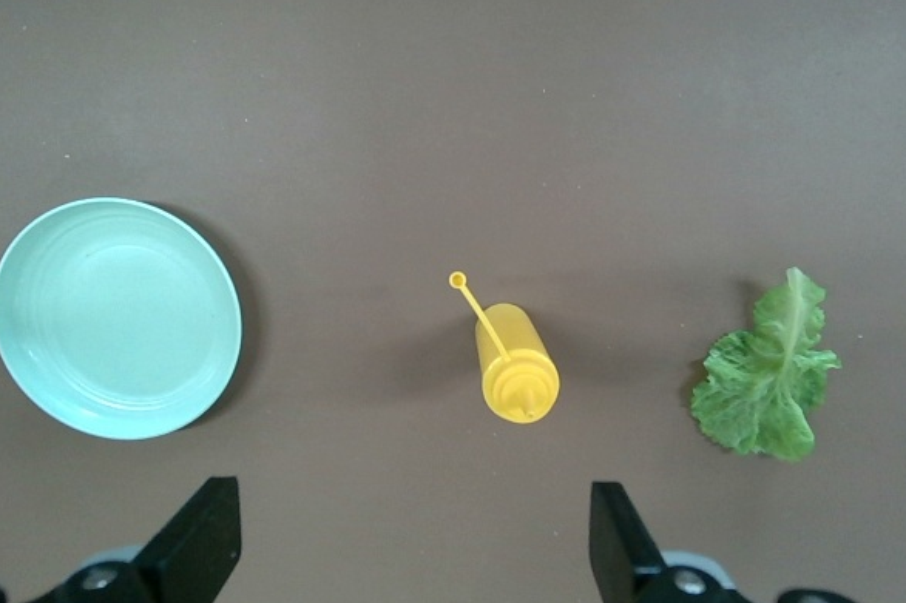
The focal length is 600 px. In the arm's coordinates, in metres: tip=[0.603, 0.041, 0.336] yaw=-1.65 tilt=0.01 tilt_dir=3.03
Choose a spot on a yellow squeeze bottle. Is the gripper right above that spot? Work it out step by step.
Yellow squeeze bottle: pixel (520, 378)
Where the gripper would land: (444, 296)
Offset right in the picture ~ 0.048 m
Offset up in the picture ~ -0.025 m
Picture right, in the arm's axes = (cos(yaw), sin(yaw)) = (cos(-1.65), sin(-1.65)) = (-0.079, -0.997)
Picture up, in the arm's axes = (-sin(yaw), cos(yaw)) = (0.997, -0.079)
Move = offset right * picture right + offset up * picture up = 0.048 * (-0.079, -0.997) + (-0.025) * (0.997, -0.079) = (-0.029, -0.046) m
Goal = tip + move = (0.603, 0.041) + (-0.029, -0.046) = (0.574, -0.005) m
Length of the move = sqrt((-0.029)**2 + (-0.046)**2) = 0.054 m
Lined up (within 0.02 m)? 0.054 >= 0.02, so no
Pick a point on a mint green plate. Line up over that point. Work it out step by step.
Mint green plate: pixel (114, 309)
Where the gripper would land: (444, 296)
Offset right in the picture ~ -0.274 m
Offset up in the picture ~ -0.006 m
Picture right, in the arm's axes = (cos(yaw), sin(yaw)) = (cos(-1.65), sin(-1.65)) = (-0.079, -0.997)
Picture up, in the arm's axes = (-sin(yaw), cos(yaw)) = (0.997, -0.079)
Move = offset right * picture right + offset up * picture up = -0.274 * (-0.079, -0.997) + (-0.006) * (0.997, -0.079) = (0.016, 0.274) m
Goal = tip + move = (0.603, 0.041) + (0.016, 0.274) = (0.619, 0.315) m
Length of the move = sqrt(0.016**2 + 0.274**2) = 0.274 m
Lined up to begin with (within 0.02 m)? 0.274 >= 0.02, so no
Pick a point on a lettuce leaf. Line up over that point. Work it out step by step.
Lettuce leaf: pixel (757, 397)
Where the gripper would land: (444, 296)
Offset right in the picture ~ 0.261 m
Offset up in the picture ~ -0.086 m
Picture right, in the arm's axes = (cos(yaw), sin(yaw)) = (cos(-1.65), sin(-1.65)) = (-0.079, -0.997)
Picture up, in the arm's axes = (-sin(yaw), cos(yaw)) = (0.997, -0.079)
Move = offset right * picture right + offset up * picture up = 0.261 * (-0.079, -0.997) + (-0.086) * (0.997, -0.079) = (-0.106, -0.253) m
Goal = tip + move = (0.603, 0.041) + (-0.106, -0.253) = (0.497, -0.212) m
Length of the move = sqrt((-0.106)**2 + (-0.253)**2) = 0.274 m
Lined up to begin with (within 0.02 m)? 0.274 >= 0.02, so no
